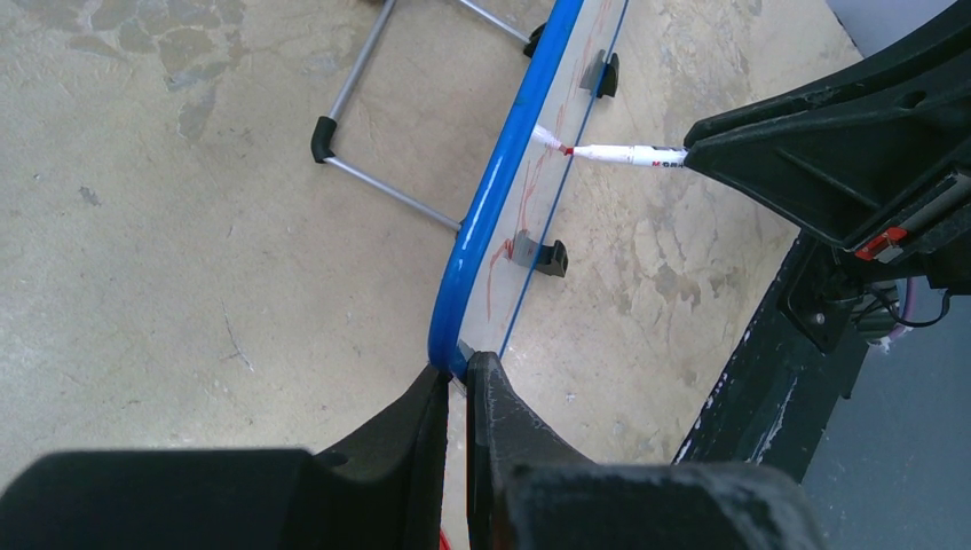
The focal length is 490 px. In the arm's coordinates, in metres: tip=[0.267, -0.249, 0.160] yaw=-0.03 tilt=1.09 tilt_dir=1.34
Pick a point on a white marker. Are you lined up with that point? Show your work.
White marker: pixel (641, 155)
Going straight down, the gripper lands at: (383, 370)
Gap right in the picture: about 0.099 m
Gap up in the picture: about 0.101 m
Picture right, in the arm's axes = (cos(yaw), sin(yaw)) = (cos(-0.03), sin(-0.03)) = (1.000, -0.030)
Picture up, in the arm's axes = (-sin(yaw), cos(yaw)) = (0.030, 1.000)
Move = gap right * picture right + gap up * picture up = 0.099 * (1.000, -0.030) + 0.101 * (0.030, 1.000) = (0.102, 0.098) m
Goal = tip + move = (0.267, -0.249) + (0.102, 0.098) = (0.369, -0.151) m
Length of the move = sqrt(0.102^2 + 0.098^2) = 0.141 m
Lined up (within 0.02 m)? 0.141 >= 0.02, so no
